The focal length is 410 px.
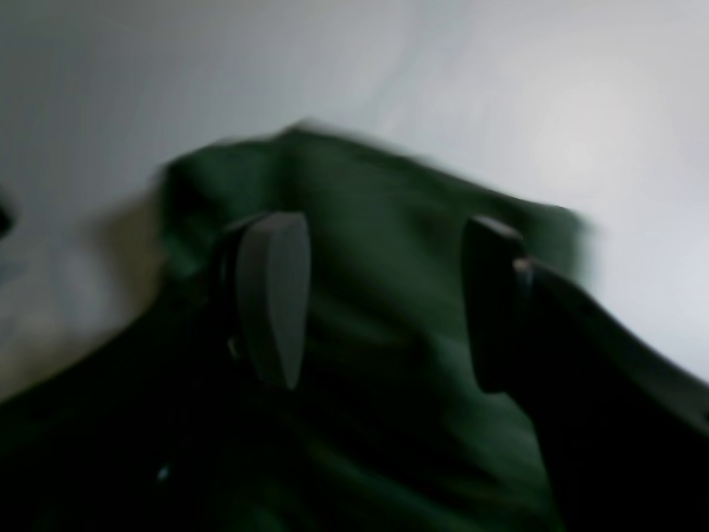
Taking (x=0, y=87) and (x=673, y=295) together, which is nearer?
(x=673, y=295)

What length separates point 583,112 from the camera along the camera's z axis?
0.724ft

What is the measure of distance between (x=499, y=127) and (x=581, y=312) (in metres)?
0.181

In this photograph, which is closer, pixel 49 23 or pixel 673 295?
pixel 673 295

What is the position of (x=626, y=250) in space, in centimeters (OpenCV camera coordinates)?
(14.0, -0.8, 19.9)

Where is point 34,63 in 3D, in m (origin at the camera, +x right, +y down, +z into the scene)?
(-0.201, -0.128, 0.265)

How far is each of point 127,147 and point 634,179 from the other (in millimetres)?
289

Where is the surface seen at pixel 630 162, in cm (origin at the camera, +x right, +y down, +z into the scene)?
(15.1, -5.6, 21.1)

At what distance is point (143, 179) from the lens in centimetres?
24.2

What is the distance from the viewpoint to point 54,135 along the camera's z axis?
253mm

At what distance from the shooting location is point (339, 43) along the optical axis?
0.811 feet

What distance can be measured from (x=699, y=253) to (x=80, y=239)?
33.2 cm

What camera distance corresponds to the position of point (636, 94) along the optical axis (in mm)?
219

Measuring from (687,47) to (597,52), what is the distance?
0.052 m

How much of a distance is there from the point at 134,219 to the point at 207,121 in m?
0.071

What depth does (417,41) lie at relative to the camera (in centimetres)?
24.2

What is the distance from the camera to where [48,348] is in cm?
22.6

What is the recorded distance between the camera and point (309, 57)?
0.247 metres

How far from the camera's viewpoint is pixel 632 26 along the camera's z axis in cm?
22.9

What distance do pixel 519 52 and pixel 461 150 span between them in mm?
72
